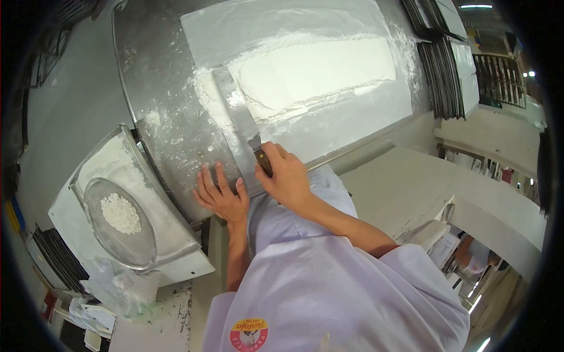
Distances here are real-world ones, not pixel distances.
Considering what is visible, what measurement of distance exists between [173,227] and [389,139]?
1495mm

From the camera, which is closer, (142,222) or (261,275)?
(261,275)

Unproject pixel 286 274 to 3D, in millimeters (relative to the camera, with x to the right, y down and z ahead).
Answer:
(15, 162, 255)

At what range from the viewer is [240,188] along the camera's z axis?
0.371 m

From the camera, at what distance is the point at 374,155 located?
138.5 centimetres

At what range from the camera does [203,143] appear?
1.171 feet

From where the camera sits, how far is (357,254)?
245 millimetres

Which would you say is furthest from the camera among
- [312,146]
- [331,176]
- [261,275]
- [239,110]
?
[331,176]

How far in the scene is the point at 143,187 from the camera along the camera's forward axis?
0.326 m

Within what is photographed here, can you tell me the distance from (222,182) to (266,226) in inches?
6.23

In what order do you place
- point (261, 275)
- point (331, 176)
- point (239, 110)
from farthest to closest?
point (331, 176)
point (239, 110)
point (261, 275)

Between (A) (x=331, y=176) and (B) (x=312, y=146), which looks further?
(A) (x=331, y=176)

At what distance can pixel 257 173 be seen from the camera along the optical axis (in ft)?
1.070

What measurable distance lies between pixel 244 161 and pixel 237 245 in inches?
7.69

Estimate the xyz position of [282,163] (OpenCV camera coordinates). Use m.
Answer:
(0.009, -0.016, 0.294)

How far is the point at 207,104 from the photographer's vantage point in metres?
0.332

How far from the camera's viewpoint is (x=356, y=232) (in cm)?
29.8

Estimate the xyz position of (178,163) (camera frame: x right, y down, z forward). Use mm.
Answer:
(-215, -21, 352)

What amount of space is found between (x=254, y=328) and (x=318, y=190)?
1.269 feet

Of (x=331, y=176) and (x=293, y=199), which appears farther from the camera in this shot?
(x=331, y=176)

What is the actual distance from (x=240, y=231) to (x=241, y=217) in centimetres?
3.4

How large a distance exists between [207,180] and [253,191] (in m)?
0.116

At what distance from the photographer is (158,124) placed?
314mm
